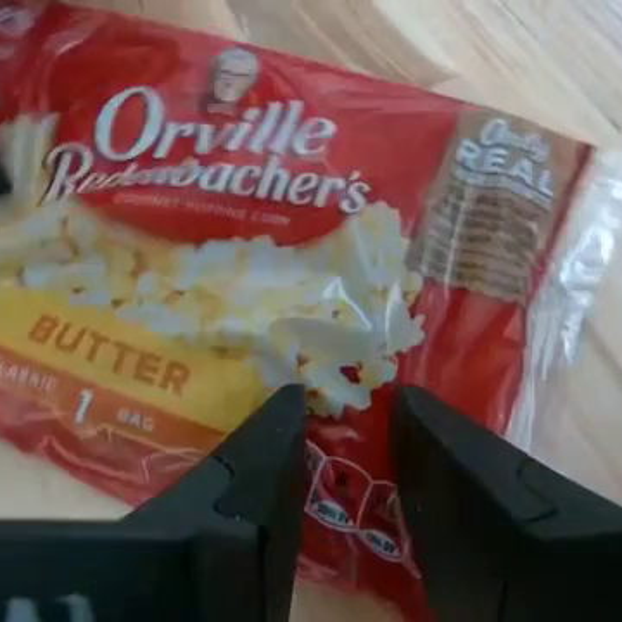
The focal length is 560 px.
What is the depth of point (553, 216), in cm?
11.7
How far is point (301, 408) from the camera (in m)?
0.095
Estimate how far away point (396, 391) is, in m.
0.105
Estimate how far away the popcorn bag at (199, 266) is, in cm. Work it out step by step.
True size ≈ 10.3 cm
Edges: (105, 492), (289, 55)
Apparent size = √((289 − 105)² + (492 − 55)²) = 474 px
Depth = focal length × true size ÷ apparent size = 560 × 10.3 ÷ 474 = 12.2 cm
